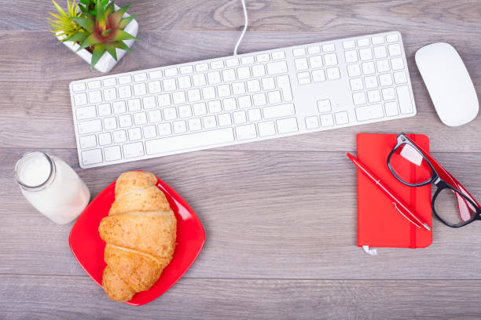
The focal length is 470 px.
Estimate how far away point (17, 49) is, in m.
0.614
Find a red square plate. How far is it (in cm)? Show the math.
Location: (95, 245)
Edges: (68, 238), (202, 245)
Apparent size = √((202 - 68)² + (245 - 238)²) = 134 px
Real size ≈ 16.7 cm
Distance from the camera = focal length × real size / apparent size = 470 × 16.7 / 134 = 58.6 cm
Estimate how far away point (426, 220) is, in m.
0.599
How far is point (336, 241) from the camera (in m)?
0.600
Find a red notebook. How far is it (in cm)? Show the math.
Location: (380, 206)
Edges: (378, 134), (398, 247)
Apparent size = √((398 - 378)² + (247 - 134)²) = 115 px
Real size ≈ 14.7 cm
Distance from the camera = focal length × real size / apparent size = 470 × 14.7 / 115 = 60.1 cm
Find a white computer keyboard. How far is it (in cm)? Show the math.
Location: (240, 100)
Edges: (75, 125), (407, 71)
Apparent size = √((407 - 75)² + (125 - 71)²) = 336 px
Real size ≈ 42.9 cm
Distance from the camera = focal length × real size / apparent size = 470 × 42.9 / 336 = 60.0 cm
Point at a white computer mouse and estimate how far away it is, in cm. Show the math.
Location: (448, 83)
Edges: (430, 45), (466, 122)
Apparent size = √((466 - 430)² + (122 - 45)²) = 85 px
Real size ≈ 10.9 cm
Distance from the camera = focal length × real size / apparent size = 470 × 10.9 / 85 = 60.3 cm
